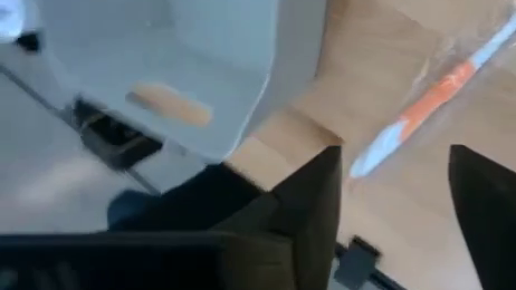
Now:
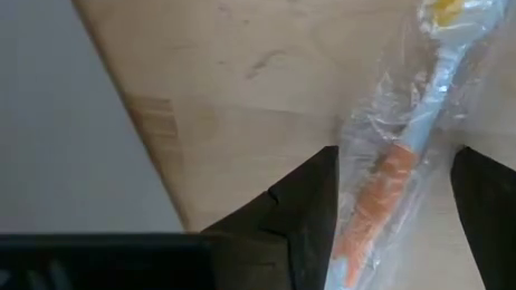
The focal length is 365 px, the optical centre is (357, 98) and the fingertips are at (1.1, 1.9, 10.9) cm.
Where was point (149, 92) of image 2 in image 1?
out of view
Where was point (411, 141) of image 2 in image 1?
[474, 61]
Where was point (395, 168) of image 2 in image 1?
[461, 74]
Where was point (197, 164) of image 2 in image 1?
[346, 31]
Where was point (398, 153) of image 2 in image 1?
[464, 66]
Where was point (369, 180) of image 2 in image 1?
[442, 76]
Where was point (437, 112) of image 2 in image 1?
[494, 49]
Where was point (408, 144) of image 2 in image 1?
[472, 62]
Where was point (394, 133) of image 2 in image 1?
[466, 52]
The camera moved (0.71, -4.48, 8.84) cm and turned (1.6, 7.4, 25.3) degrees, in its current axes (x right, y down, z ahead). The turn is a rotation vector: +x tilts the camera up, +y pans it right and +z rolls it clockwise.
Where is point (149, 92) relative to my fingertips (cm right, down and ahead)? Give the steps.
Same point in image 1: out of view, so can't triangulate
Depth ≈ 11.5 cm
Right of the camera = (x - centre x) · depth / focal length = (149 - 357) · 11.5 / 365 = -6.6 cm
Down from the camera = (y - centre y) · depth / focal length = (92 - 98) · 11.5 / 365 = -0.2 cm
Offset = (right, down, depth) - fingertips = (-6.6, -0.2, 11.5) - (1.1, 1.9, 10.9) = (-7.7, -2.1, 0.6) cm
Between the fingers? no
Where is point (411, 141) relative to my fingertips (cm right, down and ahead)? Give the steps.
Same point in image 1: (474, 61)
Lens distortion: small
Without the rotation = (474, 61) rotated by (-1.6, -7.4, -25.3) degrees = (401, 37)
Parallax in y = 37 - 141 = -104 px
Pixels from centre = 37 - 98 = -61 px
Depth = (focal length · move down - pixels from centre · move ahead) / parallax = (365 · (-4.48) - (-61) · 8.84) / (-104) = (-1635.2 - (-539.24)) / (-104) = -1095.96 / (-104) = 10.5 cm
Right of the camera = (x - centre x) · depth / focal length = (411 - 357) · 10.5 / 365 = 1.6 cm
Down from the camera = (y - centre y) · depth / focal length = (141 - 98) · 10.5 / 365 = 1.2 cm
Offset = (right, down, depth) - fingertips = (1.6, 1.2, 10.5) - (1.1, 1.9, 10.9) = (0.5, -0.7, -0.4) cm
Between the fingers? yes
